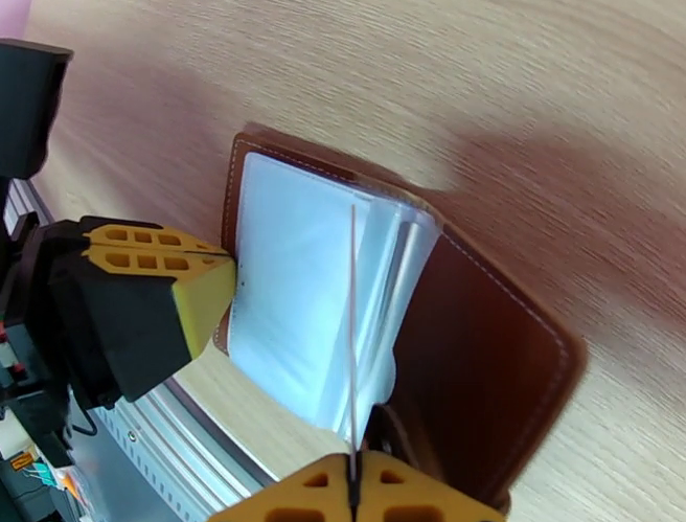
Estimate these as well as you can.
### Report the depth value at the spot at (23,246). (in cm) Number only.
15

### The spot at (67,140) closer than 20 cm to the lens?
no

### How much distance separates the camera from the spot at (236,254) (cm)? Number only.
18

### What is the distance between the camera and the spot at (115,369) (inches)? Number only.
6

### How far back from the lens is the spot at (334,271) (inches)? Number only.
6

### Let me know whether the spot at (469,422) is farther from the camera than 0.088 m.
yes

